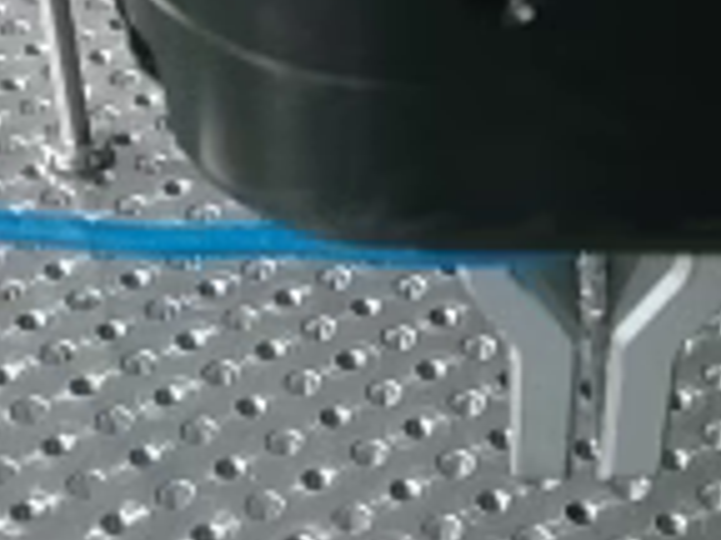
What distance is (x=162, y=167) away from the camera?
435mm

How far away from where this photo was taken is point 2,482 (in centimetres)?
34.6

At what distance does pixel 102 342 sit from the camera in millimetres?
379

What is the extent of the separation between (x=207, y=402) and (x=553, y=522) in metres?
0.087

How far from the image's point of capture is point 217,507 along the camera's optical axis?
0.337 m

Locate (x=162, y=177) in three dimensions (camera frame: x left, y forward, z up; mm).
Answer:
(55, 431, 26)

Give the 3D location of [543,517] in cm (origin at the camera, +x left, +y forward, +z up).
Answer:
(-4.0, 33.4, -5.5)

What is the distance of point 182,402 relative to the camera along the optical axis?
1.189 ft

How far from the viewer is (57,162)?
0.436m

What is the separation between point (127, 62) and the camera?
477 millimetres

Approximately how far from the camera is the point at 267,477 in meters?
0.343

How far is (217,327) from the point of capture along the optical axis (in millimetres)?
383

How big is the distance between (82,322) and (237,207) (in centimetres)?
5.9

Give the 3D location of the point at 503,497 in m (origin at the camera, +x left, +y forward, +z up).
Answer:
(-0.032, 0.339, -0.051)
